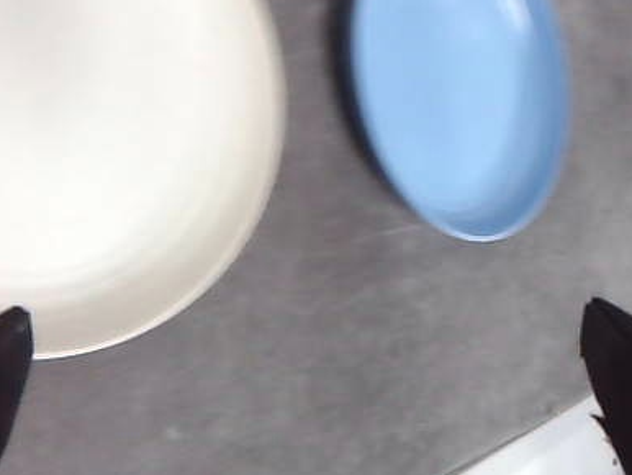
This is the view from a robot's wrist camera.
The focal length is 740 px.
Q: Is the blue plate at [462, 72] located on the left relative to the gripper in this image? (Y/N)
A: N
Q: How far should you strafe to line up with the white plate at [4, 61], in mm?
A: left 118 millimeters
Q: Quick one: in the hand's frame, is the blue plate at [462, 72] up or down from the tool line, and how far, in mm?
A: down 49 millimeters
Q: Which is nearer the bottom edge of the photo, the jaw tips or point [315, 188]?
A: the jaw tips
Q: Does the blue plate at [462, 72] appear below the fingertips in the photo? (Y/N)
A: N
